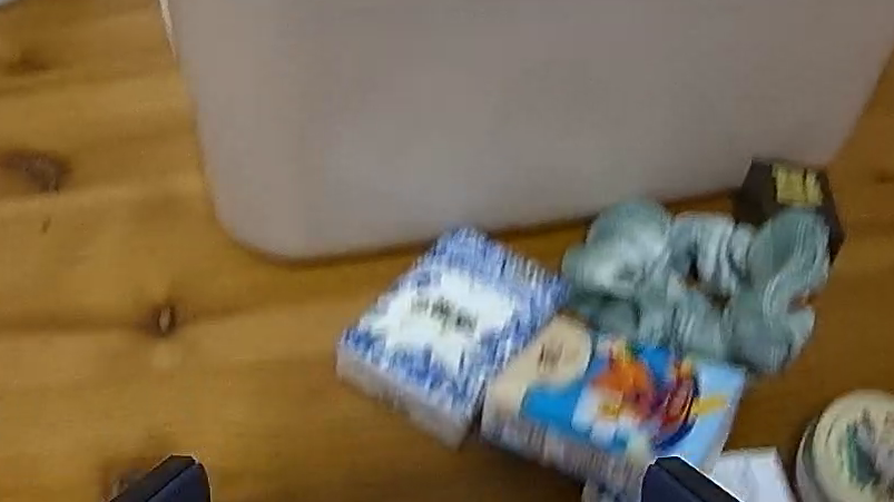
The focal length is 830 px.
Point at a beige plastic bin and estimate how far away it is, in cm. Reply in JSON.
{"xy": [521, 11], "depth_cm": 22.1}
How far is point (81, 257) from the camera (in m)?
0.293
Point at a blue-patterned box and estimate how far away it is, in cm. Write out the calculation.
Position in the image: (448, 327)
Edge pixels: (389, 286), (505, 365)
Size in the image = √((505 − 389)² + (365 − 286)²) = 140 px
Physical size ≈ 4.5 cm
Distance = focal length × physical size / size in the image = 830 × 4.5 / 140 = 26.7 cm
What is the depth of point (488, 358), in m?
0.244
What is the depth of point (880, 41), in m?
0.278
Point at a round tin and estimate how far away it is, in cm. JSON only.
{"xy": [876, 463], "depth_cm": 22.2}
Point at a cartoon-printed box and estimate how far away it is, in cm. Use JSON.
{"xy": [613, 405], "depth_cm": 21.8}
